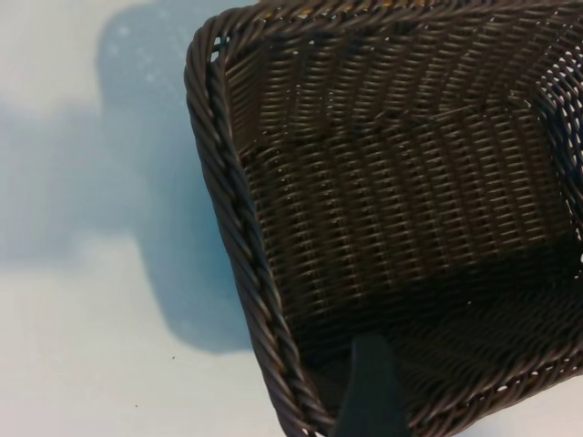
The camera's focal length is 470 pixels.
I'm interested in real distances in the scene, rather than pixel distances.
How much is the distance from pixel (x=154, y=267) to pixel (x=330, y=66)? Answer: roughly 10.0 centimeters
Is the distance from the camera to pixel (x=258, y=244) greater than the distance to pixel (x=57, y=384)? True or false? Answer: false
Give the depth of pixel (x=240, y=64) relative to the camera. Answer: roughly 14.3 centimeters
How far off is pixel (x=289, y=285) from whoever took this picture? Answer: roughly 18.7 centimeters
Camera-to-pixel (x=330, y=66) range? Answer: roughly 16.6 centimeters
